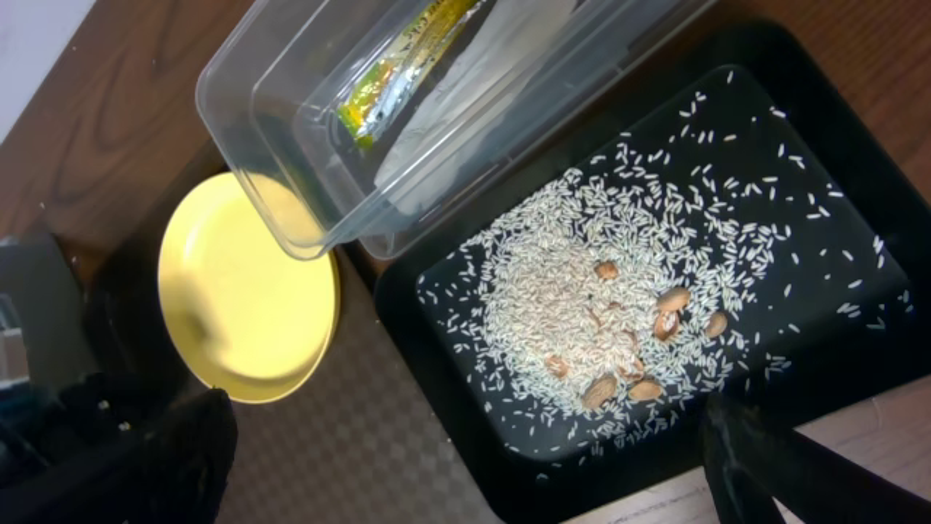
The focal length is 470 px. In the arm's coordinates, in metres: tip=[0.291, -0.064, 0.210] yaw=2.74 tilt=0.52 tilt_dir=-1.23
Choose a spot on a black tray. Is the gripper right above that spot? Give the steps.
Black tray: pixel (858, 364)
Spot straight below the gripper: (586, 298)
Gap right in the picture ≈ 0.140 m
Gap up in the picture ≈ -0.028 m
Picture right, in the arm's axes = (cos(yaw), sin(yaw)) = (cos(2.74), sin(2.74)) = (-0.920, 0.391)
Picture up, in the arm's axes = (-sin(yaw), cos(yaw)) = (-0.391, -0.920)
Move = gap right · picture right + gap up · picture up = 0.140 · (-0.920, 0.391) + (-0.028) · (-0.391, -0.920) = (-0.118, 0.081) m
Goal = tip + move = (0.291, -0.064) + (-0.118, 0.081) = (0.173, 0.017) m
Distance to move = √((-0.118)² + 0.081²) = 0.143 m
Lined up (within 0.02 m)? 0.143 ≥ 0.02, so no
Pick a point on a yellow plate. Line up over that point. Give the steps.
Yellow plate: pixel (250, 299)
Spot straight below the gripper: (586, 298)
Gap right in the picture ≈ -0.274 m
Gap up in the picture ≈ -0.014 m
Picture right, in the arm's axes = (cos(yaw), sin(yaw)) = (cos(2.74), sin(2.74)) = (-0.920, 0.391)
Picture up, in the arm's axes = (-sin(yaw), cos(yaw)) = (-0.391, -0.920)
Move = gap right · picture right + gap up · picture up = -0.274 · (-0.920, 0.391) + (-0.014) · (-0.391, -0.920) = (0.258, -0.094) m
Goal = tip + move = (0.291, -0.064) + (0.258, -0.094) = (0.549, -0.158) m
Distance to move = √(0.258² + (-0.094)²) = 0.275 m
Lined up to begin with (within 0.02 m)? 0.275 ≥ 0.02, so no
